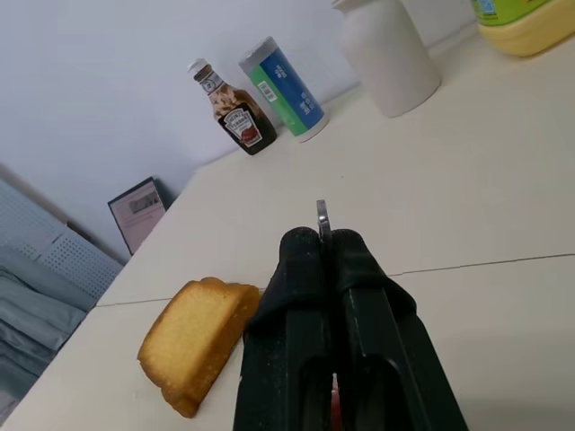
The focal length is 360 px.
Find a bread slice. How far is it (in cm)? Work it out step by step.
Position in the image: (189, 345)
Edges: (162, 389), (225, 284)
Apparent size = sqrt((225 - 162)^2 + (389 - 284)^2) = 122 px
Actual size ≈ 10.1 cm
Depth = focal length * actual size / apparent size = 360 * 10.1 / 122 = 29.8 cm
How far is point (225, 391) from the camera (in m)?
0.268
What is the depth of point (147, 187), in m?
0.972
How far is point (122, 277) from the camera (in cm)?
64.2
